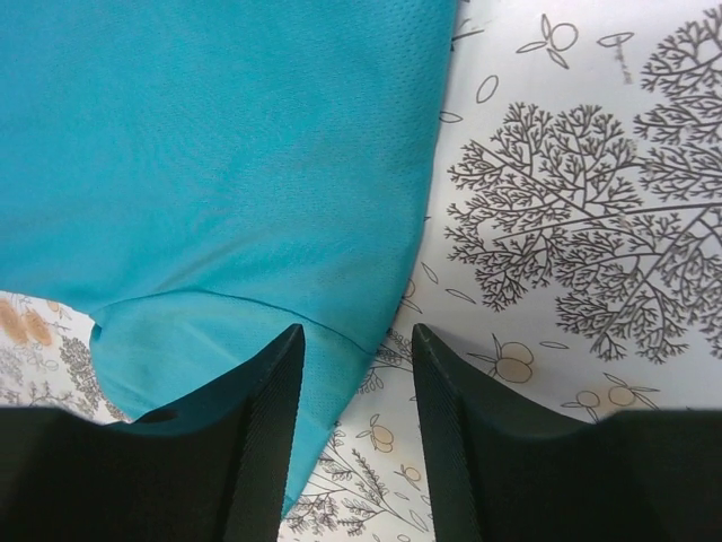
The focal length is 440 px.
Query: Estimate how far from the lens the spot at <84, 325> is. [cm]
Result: 27.0 centimeters
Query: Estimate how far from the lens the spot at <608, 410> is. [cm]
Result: 12.9 centimeters
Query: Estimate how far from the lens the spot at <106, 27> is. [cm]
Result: 16.3 centimeters
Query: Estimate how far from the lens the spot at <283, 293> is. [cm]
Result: 16.9 centimeters
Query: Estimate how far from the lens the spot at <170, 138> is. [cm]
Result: 16.9 centimeters
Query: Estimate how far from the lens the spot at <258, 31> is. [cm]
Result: 13.1 centimeters
